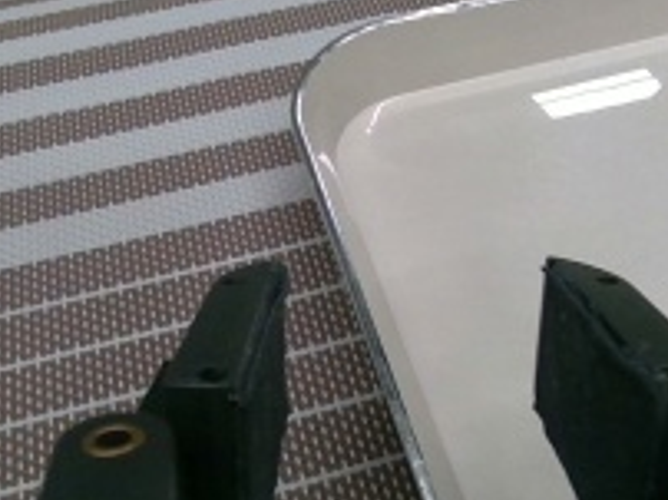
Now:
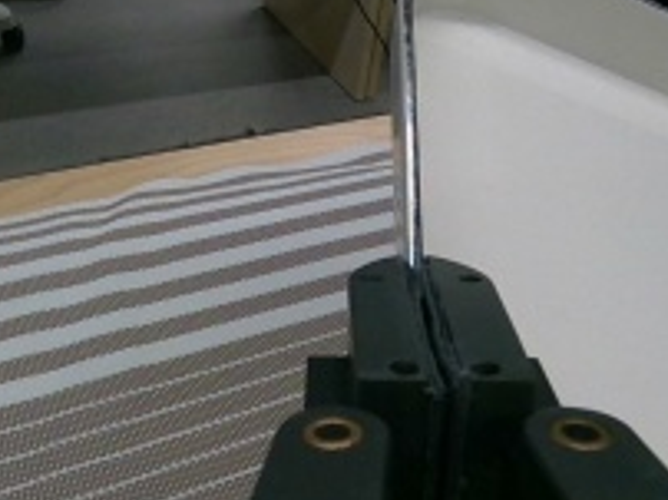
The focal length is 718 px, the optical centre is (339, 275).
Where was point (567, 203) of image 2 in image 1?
out of view
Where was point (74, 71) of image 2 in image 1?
out of view
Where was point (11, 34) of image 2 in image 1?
out of view
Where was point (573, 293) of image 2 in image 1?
out of view
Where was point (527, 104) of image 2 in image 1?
out of view
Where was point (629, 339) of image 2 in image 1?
out of view
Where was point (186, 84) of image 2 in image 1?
out of view
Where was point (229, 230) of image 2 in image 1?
out of view
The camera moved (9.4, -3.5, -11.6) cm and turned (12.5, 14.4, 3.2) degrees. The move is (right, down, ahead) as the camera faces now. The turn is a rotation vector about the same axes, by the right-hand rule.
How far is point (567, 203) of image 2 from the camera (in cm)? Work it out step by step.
Same point in image 1: out of view, so can't triangulate
Estimated depth ≈ 17.6 cm
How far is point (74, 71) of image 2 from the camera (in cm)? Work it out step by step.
Same point in image 1: out of view, so can't triangulate
Estimated depth ≈ 166.5 cm
